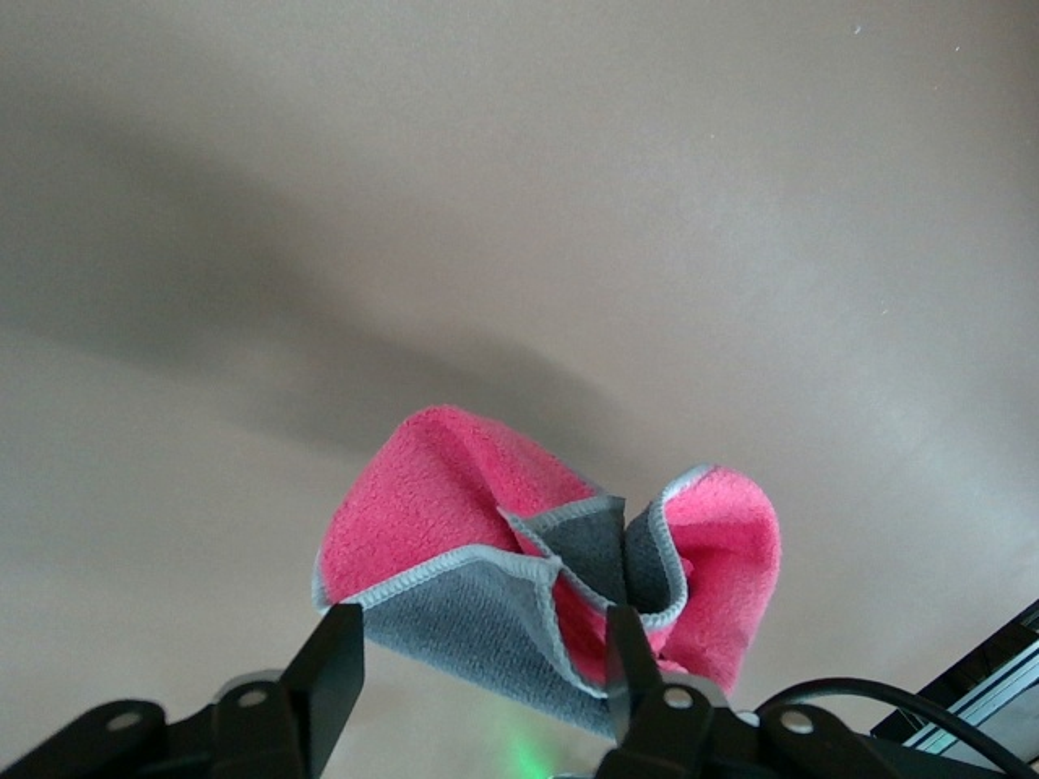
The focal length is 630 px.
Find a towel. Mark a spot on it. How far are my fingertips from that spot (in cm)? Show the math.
Where the fingertips would meet: pixel (485, 634), depth: about 16.4 cm
Towel: pixel (484, 559), depth: about 17.4 cm
Ahead = object depth - fingertip depth = 17.4 - 16.4 = 1.0 cm
Right of the fingertips: about -0.1 cm
Down from the fingertips: about -1.7 cm
Total distance = sqrt(ahead^2 + right^2 + down^2) = sqrt(1.0^2 + (-0.1)^2 + (-1.7)^2) = 2.0 cm
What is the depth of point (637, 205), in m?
0.373
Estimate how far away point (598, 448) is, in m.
0.485
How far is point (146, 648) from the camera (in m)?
0.439
